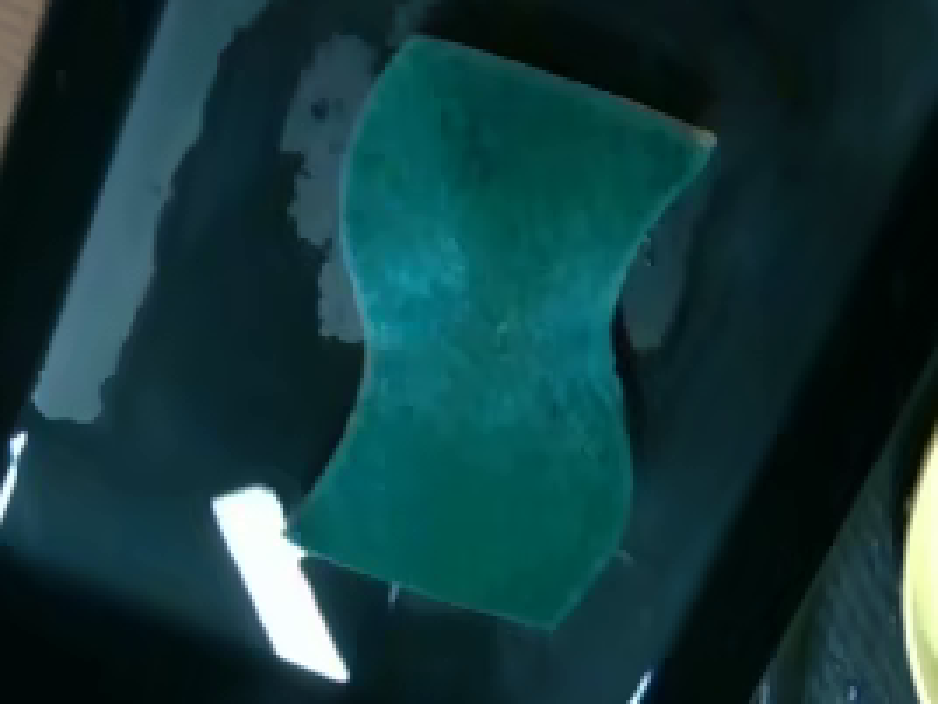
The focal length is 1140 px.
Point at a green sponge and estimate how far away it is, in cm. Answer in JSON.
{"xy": [516, 169], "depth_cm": 22.9}
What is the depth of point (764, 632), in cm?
25.5
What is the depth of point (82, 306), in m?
0.269
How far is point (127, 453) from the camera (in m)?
0.277
